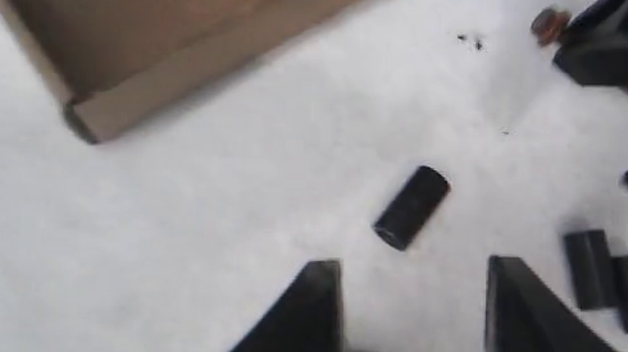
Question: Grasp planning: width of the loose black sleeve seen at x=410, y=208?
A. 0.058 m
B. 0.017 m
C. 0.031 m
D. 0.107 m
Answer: B.

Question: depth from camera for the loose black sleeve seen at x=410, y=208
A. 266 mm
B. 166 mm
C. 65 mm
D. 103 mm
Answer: A.

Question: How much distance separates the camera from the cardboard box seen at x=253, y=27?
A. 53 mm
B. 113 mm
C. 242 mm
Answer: C.

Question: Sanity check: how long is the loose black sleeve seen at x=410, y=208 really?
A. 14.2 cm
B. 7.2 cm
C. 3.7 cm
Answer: C.

